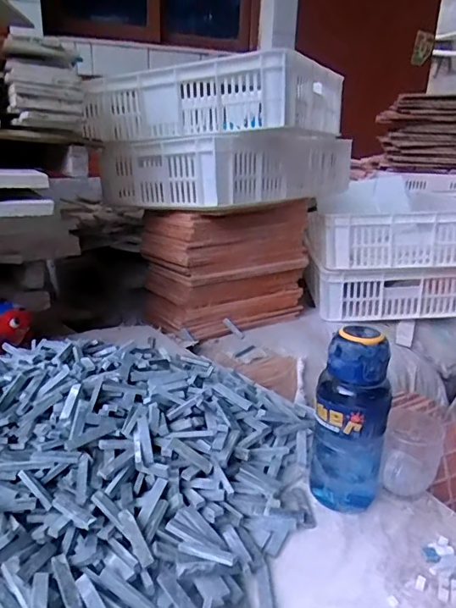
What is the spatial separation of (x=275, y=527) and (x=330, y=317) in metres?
0.708

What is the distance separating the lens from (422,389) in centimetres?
112.4

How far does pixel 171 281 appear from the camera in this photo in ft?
3.534

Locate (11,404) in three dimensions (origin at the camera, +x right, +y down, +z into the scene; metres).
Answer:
(-0.282, 0.131, 0.625)

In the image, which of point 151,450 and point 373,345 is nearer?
point 373,345

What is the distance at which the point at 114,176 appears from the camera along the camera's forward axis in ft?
3.531

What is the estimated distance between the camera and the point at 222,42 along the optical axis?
6.713ft

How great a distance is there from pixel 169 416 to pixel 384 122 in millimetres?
1933

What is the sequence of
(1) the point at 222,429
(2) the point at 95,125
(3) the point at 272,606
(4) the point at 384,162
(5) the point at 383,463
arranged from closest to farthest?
1. (3) the point at 272,606
2. (5) the point at 383,463
3. (1) the point at 222,429
4. (2) the point at 95,125
5. (4) the point at 384,162

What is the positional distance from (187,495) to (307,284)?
0.861 metres

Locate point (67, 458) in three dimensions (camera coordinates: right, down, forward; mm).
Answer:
(-190, 183, 568)

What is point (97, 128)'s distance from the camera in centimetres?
101.6

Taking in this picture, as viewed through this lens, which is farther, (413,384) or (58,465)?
(413,384)

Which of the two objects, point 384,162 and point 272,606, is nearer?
point 272,606

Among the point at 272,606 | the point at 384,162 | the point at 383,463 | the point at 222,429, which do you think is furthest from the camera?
the point at 384,162

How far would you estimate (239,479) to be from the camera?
59.7 centimetres

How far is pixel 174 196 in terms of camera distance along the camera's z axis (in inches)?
37.87

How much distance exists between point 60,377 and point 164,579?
30.1 centimetres

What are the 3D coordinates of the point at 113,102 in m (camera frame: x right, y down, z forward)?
(-0.233, -0.409, 0.976)

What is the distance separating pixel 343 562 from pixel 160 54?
6.374 ft

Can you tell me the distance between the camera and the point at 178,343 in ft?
3.331

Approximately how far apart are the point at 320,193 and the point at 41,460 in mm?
928

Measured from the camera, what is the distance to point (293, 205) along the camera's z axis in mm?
1066
